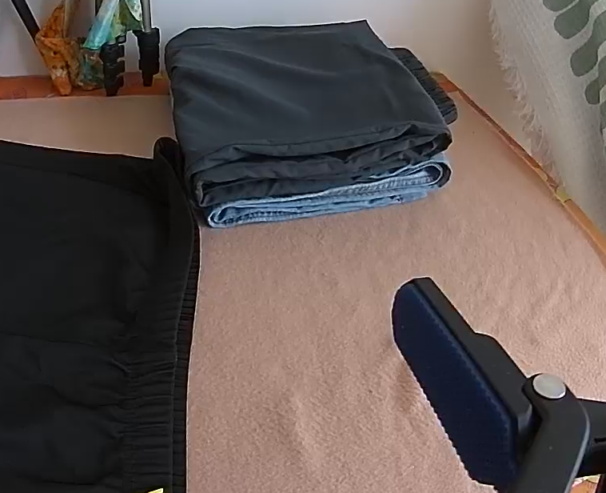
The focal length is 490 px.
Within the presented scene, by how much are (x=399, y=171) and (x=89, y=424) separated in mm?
325

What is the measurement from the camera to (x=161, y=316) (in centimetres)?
30.4

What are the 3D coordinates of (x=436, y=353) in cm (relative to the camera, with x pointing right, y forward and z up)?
(2.8, 9.8, -2.2)

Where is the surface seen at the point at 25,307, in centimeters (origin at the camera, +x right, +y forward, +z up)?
(-18.1, 29.3, -4.8)

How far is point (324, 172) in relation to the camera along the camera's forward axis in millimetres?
391

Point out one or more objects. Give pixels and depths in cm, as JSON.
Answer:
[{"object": "pants", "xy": [39, 274], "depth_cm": 31.5}]

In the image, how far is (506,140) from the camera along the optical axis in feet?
1.917

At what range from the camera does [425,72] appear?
47.4 centimetres

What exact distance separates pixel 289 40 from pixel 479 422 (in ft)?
1.616

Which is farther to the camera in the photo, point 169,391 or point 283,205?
point 283,205

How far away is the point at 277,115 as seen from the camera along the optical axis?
0.427 metres

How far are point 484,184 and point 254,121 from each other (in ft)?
0.850

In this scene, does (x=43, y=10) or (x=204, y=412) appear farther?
(x=43, y=10)

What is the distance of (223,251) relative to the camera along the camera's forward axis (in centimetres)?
38.1

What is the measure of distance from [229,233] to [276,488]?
21.2 centimetres

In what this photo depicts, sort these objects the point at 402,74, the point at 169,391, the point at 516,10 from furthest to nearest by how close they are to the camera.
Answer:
the point at 516,10 > the point at 402,74 > the point at 169,391

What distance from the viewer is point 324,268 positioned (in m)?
0.386

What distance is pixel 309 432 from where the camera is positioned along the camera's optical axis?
0.925 ft
